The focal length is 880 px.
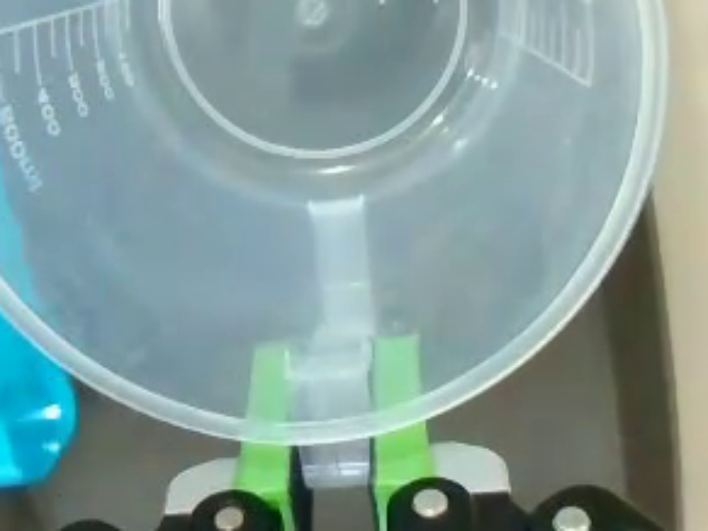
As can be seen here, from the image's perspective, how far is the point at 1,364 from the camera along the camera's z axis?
294 mm

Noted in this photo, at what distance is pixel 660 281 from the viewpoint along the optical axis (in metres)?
0.293

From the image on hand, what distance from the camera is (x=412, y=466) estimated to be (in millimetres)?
117

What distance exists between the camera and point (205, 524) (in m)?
0.106

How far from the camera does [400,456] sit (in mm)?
119

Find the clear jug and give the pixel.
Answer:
(305, 25)

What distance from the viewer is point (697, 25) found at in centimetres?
29.2
